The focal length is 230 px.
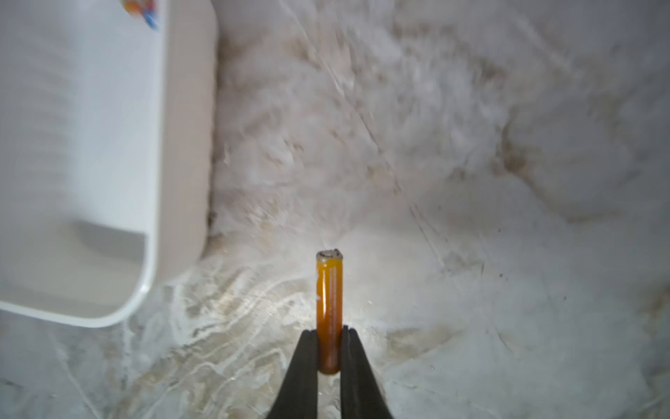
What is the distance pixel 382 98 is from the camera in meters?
0.174

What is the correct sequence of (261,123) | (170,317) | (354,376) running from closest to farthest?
1. (354,376)
2. (261,123)
3. (170,317)

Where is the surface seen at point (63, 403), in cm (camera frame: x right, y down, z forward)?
(-26.5, 18.1, 23.3)

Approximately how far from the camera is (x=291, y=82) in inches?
7.20

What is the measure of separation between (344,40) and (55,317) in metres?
0.259

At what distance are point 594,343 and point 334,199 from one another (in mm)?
202

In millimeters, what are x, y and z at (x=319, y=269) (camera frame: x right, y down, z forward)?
(-4, 22, 90)

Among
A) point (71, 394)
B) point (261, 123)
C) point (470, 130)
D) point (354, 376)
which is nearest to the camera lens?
point (354, 376)

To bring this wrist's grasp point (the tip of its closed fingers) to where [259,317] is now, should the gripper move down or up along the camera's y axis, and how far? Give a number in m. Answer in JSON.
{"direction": "down", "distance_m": 0.035}

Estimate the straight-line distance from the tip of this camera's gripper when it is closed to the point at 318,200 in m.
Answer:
0.106

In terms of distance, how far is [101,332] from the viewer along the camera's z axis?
222mm

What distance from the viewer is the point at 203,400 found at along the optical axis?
8.22 inches

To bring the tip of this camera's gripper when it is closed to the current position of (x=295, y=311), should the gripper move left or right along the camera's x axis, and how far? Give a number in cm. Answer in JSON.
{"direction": "left", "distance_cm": 2.9}

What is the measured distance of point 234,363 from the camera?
20.2 centimetres

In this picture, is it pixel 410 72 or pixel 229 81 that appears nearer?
pixel 410 72

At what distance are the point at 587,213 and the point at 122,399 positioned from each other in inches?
16.14

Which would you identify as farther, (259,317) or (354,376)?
(259,317)

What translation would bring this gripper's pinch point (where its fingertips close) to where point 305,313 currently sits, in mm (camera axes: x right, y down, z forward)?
(-21, 29, 95)

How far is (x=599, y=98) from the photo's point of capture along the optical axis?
0.504ft

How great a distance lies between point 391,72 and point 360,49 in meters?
0.028

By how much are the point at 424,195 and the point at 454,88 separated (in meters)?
0.073

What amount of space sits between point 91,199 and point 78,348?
0.137 m

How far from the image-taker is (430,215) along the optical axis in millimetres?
172

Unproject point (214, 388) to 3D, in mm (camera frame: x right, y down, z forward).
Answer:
(-102, 148, 207)

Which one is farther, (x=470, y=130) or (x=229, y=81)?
(x=229, y=81)

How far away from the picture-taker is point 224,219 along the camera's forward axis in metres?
0.197

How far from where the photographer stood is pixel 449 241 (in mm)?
171
